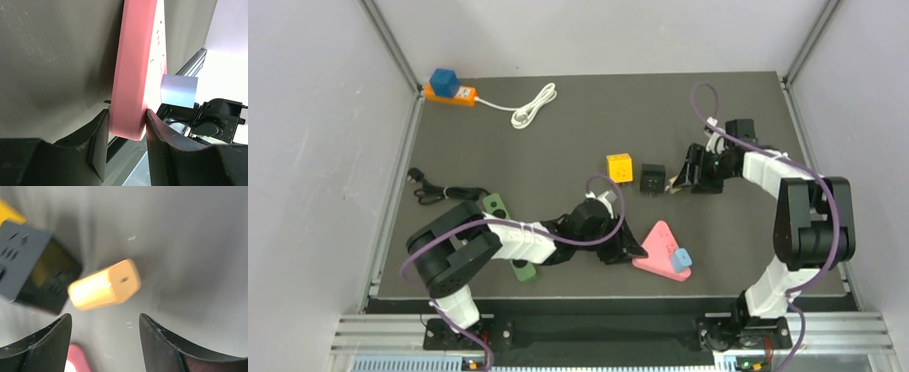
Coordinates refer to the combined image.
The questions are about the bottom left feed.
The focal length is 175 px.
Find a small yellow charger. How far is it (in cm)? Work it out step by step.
Location: (105, 285)
Edges: (98, 271), (112, 304)
Span in pixels = sqrt((112 - 98)^2 + (304 - 271)^2) = 36 px
Actual span ≈ 2.7 cm
Distance = focal length * actual span / span in pixels = 175 * 2.7 / 36 = 13.1 cm
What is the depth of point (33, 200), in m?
0.18
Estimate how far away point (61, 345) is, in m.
0.12
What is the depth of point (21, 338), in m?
0.34
